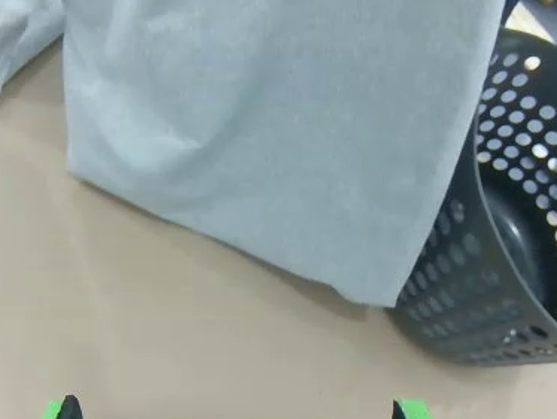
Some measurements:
Input: Compute the depth difference, pixel (532, 263) minus pixel (227, 336). (Unit: centimeters) Number only.
Output: 8
Input: Say the depth of pixel (94, 409). (Unit: centimeters) Number only.
Output: 38
Input: I'd like the distance from the camera to pixel (73, 324). (Unit: centimeters) Number only.
Output: 40
Input: Report the depth value at pixel (51, 75). (Unit: centimeters) Number only.
Output: 49
Input: From this vantage point, how far off is pixel (520, 231) in centimeters? Number only.
Output: 52
